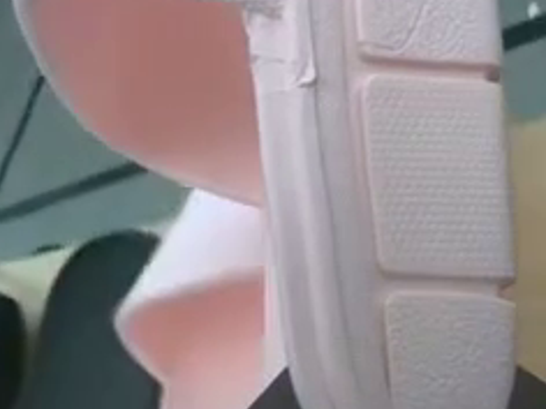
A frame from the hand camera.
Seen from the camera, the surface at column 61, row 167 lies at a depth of 2.329 m.
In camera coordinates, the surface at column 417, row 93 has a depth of 0.086 m.
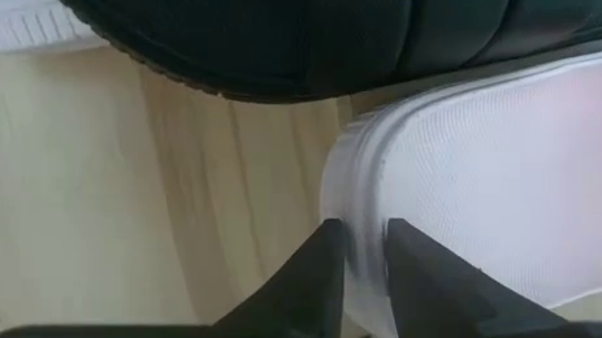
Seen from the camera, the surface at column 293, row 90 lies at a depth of 0.107 m.
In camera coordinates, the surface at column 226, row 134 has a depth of 0.275 m.
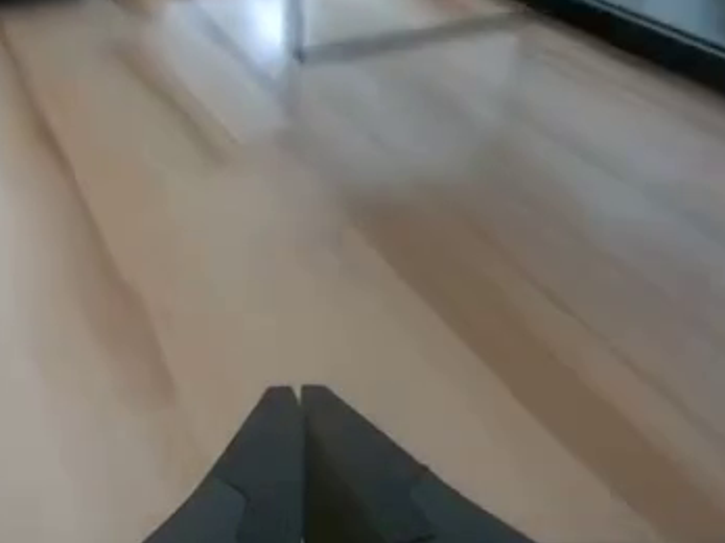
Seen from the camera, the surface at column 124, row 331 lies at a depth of 0.265 m.
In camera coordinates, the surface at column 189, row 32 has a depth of 0.502 m.
